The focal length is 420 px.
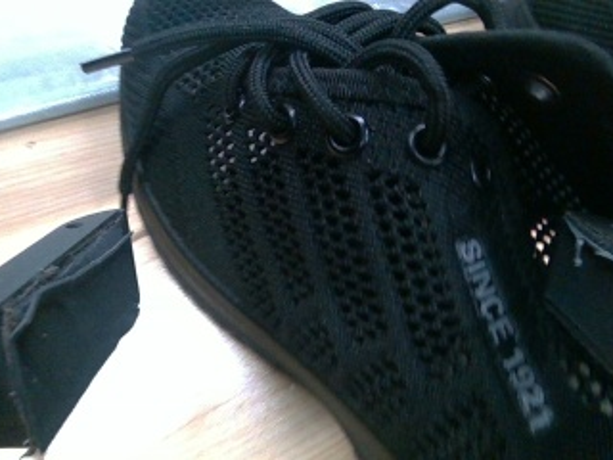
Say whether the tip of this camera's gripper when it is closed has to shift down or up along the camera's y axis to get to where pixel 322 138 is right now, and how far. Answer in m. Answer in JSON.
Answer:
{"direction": "up", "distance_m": 0.026}

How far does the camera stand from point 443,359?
9.8 centimetres

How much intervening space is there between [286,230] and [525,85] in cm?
5.8

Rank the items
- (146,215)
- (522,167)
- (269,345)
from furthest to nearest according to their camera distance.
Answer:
(146,215), (269,345), (522,167)

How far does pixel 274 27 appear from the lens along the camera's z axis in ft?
0.317

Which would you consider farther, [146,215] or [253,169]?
[146,215]

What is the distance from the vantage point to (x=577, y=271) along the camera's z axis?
75 millimetres

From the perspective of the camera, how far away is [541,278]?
8.6 centimetres

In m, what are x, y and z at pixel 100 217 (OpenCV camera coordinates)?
(-0.042, -0.003, 0.085)

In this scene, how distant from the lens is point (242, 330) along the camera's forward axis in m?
0.138

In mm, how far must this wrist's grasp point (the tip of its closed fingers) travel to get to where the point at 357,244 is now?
20

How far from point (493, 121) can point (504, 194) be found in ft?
0.053

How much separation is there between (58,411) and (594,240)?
0.315ft

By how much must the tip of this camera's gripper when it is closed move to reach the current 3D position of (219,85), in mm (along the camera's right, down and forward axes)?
(-37, -43, 6)

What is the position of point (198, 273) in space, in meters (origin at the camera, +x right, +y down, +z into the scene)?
(-0.036, 0.014, 0.139)

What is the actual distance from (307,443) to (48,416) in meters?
0.091

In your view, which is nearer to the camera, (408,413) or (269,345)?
(408,413)

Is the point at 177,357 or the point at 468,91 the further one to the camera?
the point at 177,357

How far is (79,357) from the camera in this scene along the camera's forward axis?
7.3 cm

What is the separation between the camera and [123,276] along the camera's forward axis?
86mm

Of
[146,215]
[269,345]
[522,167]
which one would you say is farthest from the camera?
[146,215]

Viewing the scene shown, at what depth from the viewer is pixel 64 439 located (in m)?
0.129

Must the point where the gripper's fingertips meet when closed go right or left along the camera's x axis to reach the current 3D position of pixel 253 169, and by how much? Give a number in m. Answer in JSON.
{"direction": "left", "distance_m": 0.025}

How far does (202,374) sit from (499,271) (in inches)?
4.04

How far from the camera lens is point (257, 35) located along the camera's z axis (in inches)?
3.91

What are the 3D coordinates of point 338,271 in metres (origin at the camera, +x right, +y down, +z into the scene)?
(0.007, 0.009, 0.094)

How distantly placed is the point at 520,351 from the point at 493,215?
0.029 metres
